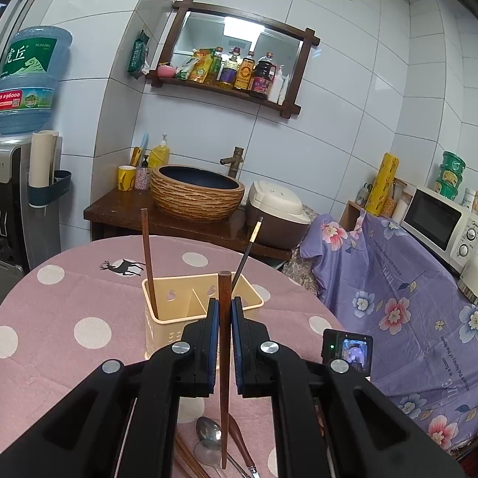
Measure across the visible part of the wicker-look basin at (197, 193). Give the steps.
True size: about 33.8 cm
Edges: (150, 185), (238, 205)
Size in the image = sqrt((238 - 150)^2 + (205 - 185)^2) = 90 px
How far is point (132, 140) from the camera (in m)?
0.99
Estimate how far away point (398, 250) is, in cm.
78.6
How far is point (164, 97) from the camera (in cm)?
90.7
